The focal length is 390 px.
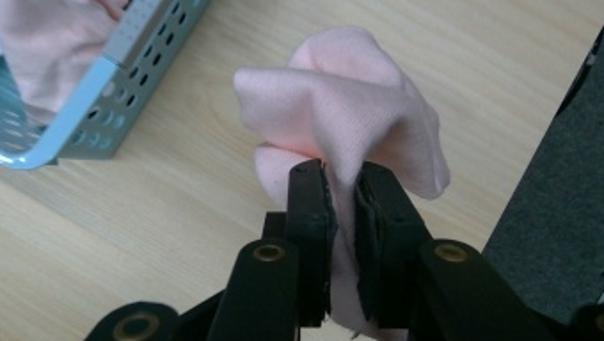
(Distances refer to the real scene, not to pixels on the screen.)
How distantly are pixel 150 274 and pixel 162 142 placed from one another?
0.287 feet

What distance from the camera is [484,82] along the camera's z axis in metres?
0.262

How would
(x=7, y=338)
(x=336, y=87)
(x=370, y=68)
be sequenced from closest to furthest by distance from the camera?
1. (x=336, y=87)
2. (x=370, y=68)
3. (x=7, y=338)

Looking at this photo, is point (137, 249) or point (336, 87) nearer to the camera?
point (336, 87)

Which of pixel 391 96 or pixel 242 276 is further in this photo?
pixel 391 96

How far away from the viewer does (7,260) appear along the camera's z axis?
25.5 cm

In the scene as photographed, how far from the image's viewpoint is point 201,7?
0.253m

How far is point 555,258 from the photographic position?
92.6 cm

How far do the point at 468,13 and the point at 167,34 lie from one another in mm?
199

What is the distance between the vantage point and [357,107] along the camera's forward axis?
0.104 meters

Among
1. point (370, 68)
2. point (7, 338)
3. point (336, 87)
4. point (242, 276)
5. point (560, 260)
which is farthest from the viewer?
point (560, 260)

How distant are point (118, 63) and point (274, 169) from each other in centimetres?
9.2

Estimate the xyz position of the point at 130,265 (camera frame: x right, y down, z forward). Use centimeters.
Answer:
(-11.3, 6.3, 25.5)

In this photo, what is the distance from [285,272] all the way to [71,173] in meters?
0.244

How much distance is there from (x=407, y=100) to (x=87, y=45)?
0.180 m

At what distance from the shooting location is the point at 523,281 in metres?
0.923

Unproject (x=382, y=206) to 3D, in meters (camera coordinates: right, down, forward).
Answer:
(0.017, 0.008, 0.082)

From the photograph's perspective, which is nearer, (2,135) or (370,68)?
(370,68)

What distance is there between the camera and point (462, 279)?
6.4cm

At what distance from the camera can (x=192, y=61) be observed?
261 mm

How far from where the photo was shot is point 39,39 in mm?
195

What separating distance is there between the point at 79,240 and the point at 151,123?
0.091 m

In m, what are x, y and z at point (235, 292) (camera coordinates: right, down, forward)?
(-0.011, 0.019, 0.062)
